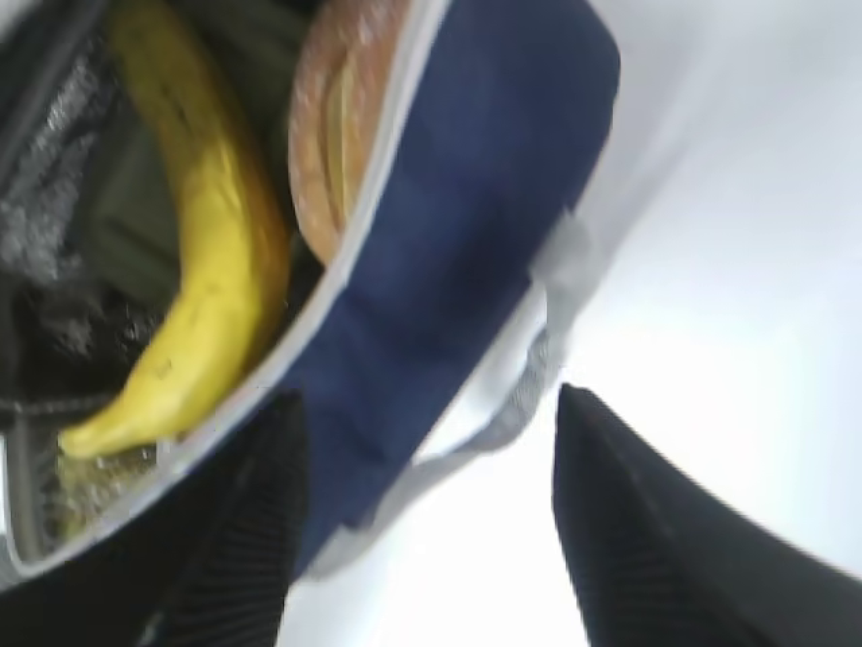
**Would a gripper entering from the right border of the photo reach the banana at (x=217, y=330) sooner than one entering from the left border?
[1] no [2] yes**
1

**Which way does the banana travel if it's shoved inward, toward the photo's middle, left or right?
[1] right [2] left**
1

